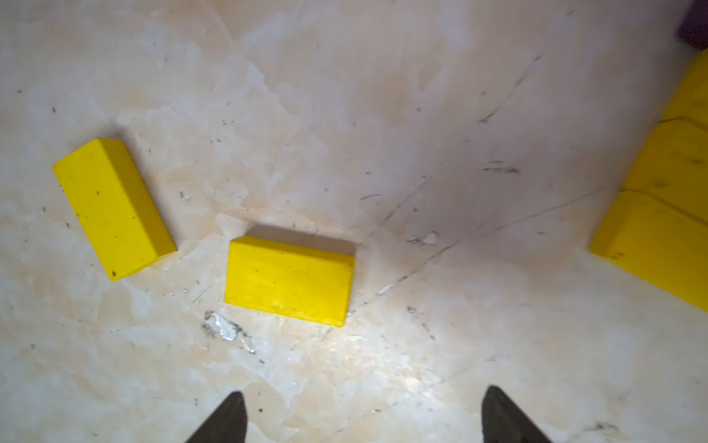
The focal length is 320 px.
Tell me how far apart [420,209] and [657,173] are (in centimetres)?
10.0

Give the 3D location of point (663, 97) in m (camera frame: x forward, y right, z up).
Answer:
(0.148, 0.140, 0.052)

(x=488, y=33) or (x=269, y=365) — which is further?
(x=269, y=365)

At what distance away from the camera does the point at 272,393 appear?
177mm

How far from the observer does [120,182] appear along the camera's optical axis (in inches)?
6.36

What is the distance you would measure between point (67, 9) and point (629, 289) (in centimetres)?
31.1

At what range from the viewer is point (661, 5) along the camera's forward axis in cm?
14.5

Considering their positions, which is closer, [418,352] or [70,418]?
[418,352]

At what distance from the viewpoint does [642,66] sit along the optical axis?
0.484 ft

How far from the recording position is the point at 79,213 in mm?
164

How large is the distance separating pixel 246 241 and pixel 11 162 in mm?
143

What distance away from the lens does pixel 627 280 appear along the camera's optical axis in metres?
0.155

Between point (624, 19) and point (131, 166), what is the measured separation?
245 mm

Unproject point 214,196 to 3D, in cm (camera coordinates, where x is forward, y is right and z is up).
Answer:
(17.1, -7.4, 1.2)

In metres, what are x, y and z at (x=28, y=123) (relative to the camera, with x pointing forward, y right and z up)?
(0.177, -0.177, 0.049)

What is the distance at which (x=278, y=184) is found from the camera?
0.551ft

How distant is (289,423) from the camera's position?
0.582 feet

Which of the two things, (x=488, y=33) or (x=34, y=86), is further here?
(x=34, y=86)

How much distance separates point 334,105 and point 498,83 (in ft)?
0.257

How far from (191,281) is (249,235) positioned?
4.2cm

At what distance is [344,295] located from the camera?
0.156m
